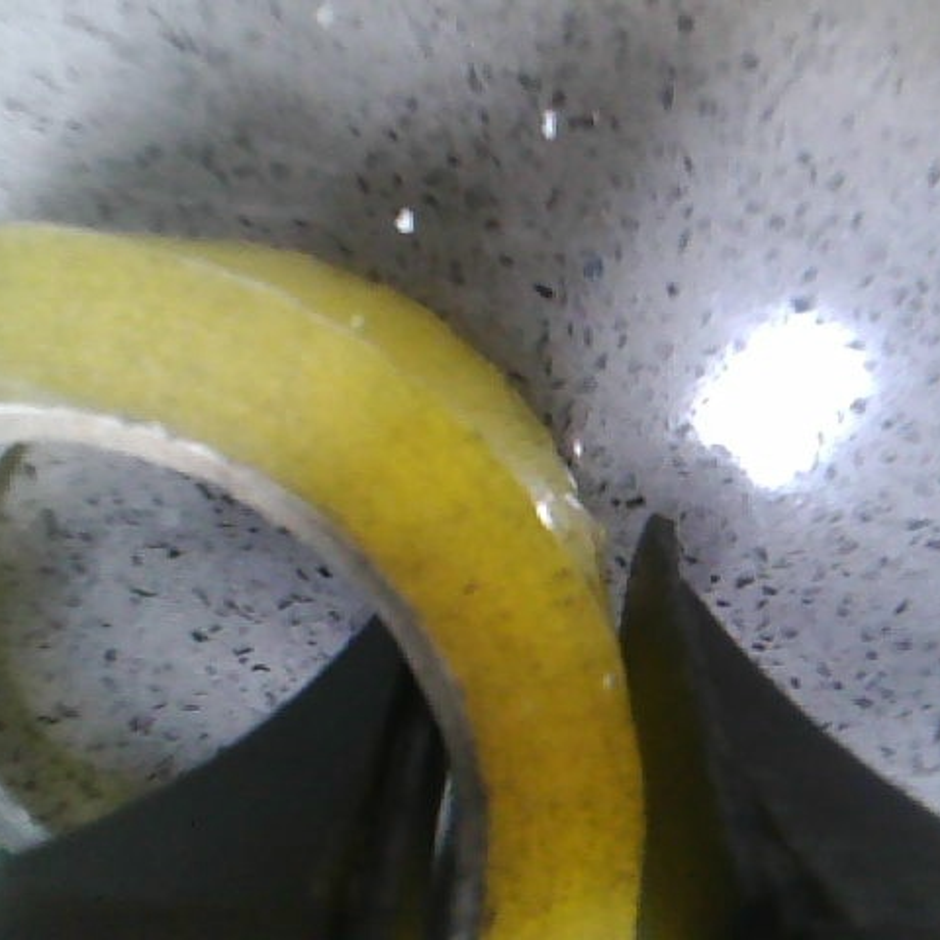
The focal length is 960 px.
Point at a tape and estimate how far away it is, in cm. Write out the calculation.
Location: (259, 371)
Edge pixels: (18, 227), (641, 811)
Apparent size = √((641 − 18)² + (811 − 227)²) = 854 px
Physical size ≈ 7.9 cm
Depth = focal length × physical size / apparent size = 960 × 7.9 / 854 = 8.9 cm
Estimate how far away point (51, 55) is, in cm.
13.8
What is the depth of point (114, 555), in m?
0.148
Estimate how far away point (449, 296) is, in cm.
13.9
